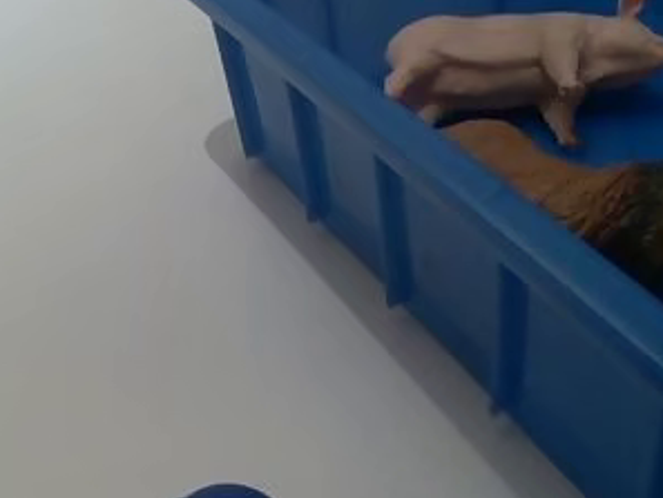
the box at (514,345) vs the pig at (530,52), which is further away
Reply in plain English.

Comparing the box at (514,345) with the pig at (530,52), the object at greater depth is the pig.

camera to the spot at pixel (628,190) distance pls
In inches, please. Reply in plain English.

Relative to the camera, the spot at pixel (628,190) sits at a depth of 8.3 in.

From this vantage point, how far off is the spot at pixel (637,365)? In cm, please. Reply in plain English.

The distance between the lens and the spot at pixel (637,365) is 14.5 cm.

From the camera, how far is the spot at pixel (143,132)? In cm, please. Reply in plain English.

From the viewpoint of this photo, the spot at pixel (143,132) is 31.1 cm away.

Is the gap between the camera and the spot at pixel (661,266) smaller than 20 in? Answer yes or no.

yes

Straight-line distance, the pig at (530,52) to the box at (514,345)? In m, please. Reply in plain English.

The distance separating the pig at (530,52) and the box at (514,345) is roughly 0.115 m.

